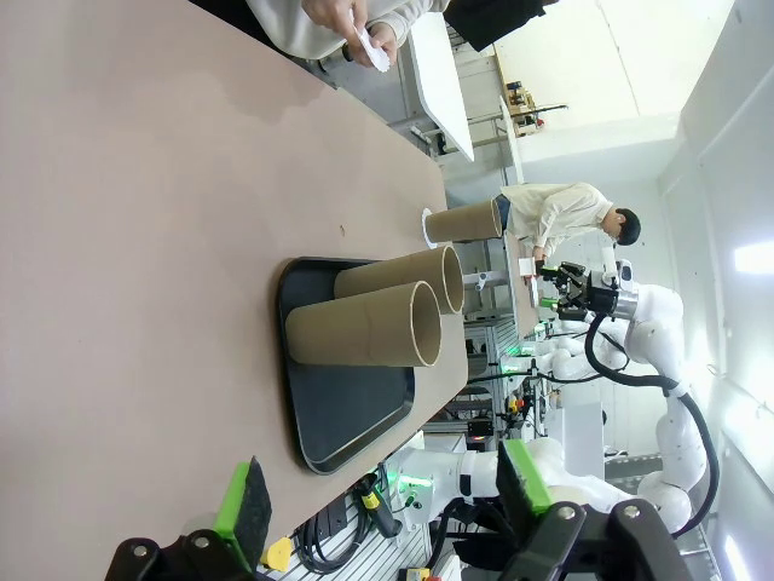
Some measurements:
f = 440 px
### Teleop here, how wide is the tall tapered matte tan-brown cup at (388, 327) so I can set the jaws? Roughly is fine.
The real-world width of the tall tapered matte tan-brown cup at (388, 327) is close to 3 inches.

### Which of the black tray or the tall tapered matte tan-brown cup at (388, 327) is the shorter distance from the camera?
In the depth comparison of the black tray and the tall tapered matte tan-brown cup at (388, 327), the closer one is the tall tapered matte tan-brown cup.

### How far is the tall tapered matte tan-brown cup at (388, 327) located from the black tray at (342, 406)? Roughly is fine.
The estimated distance from the black tray at (342, 406) to the tall tapered matte tan-brown cup at (388, 327) is 8 inches.

### What's the physical length of the tall tapered matte tan-brown cup at (388, 327)? Roughly is fine.
A ruler laid along the tall tapered matte tan-brown cup at (388, 327) would read about 7 inches.

